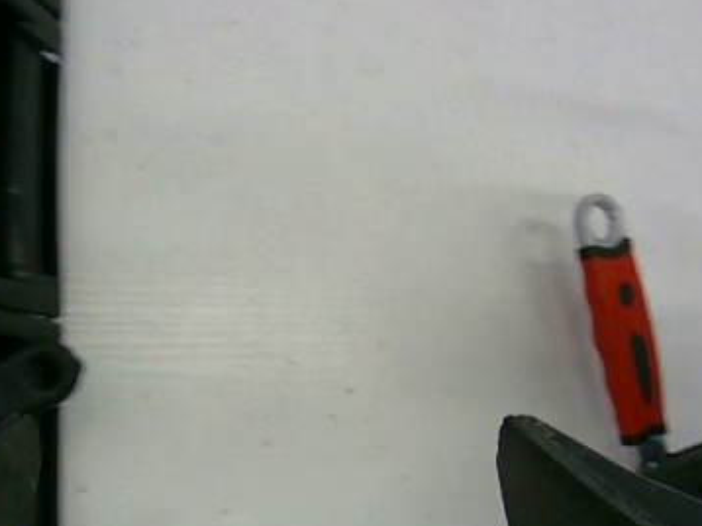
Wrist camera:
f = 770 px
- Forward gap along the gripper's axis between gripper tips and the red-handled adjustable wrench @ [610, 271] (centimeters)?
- 19.4 centimetres
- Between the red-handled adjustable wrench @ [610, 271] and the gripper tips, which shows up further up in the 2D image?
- the red-handled adjustable wrench @ [610, 271]
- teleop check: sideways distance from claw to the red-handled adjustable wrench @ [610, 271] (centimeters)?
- right by 16.7 centimetres
